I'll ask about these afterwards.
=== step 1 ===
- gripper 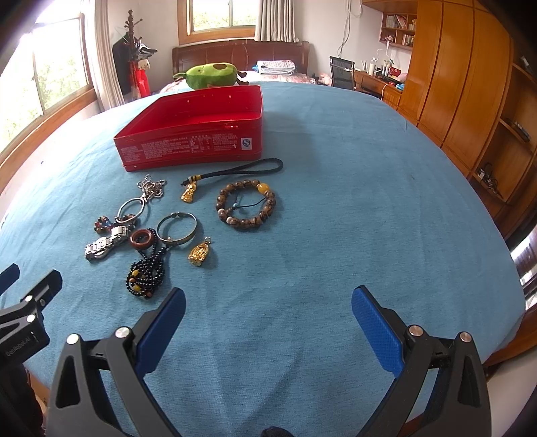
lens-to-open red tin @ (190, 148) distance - 27.3 centimeters
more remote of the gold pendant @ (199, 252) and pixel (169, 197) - pixel (169, 197)
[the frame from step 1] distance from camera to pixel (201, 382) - 12.7 centimeters
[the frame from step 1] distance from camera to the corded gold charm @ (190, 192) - 24.7 centimeters
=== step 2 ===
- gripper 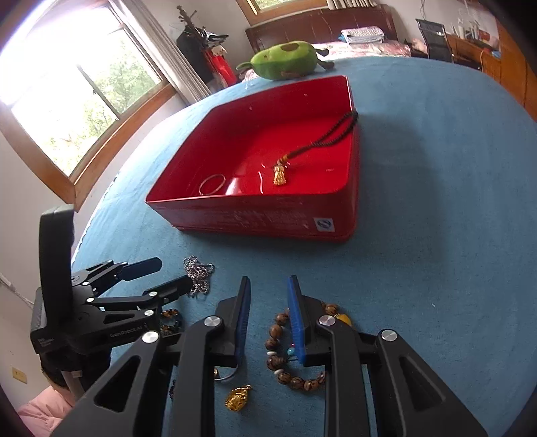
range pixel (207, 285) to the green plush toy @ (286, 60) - 53.0 centimeters
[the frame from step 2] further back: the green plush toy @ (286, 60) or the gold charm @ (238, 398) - the green plush toy
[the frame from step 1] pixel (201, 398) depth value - 11.9 centimeters
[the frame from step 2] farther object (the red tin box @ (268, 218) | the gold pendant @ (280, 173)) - the gold pendant
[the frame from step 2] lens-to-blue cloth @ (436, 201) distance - 15.4 centimeters
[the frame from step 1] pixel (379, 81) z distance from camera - 171.5 centimeters
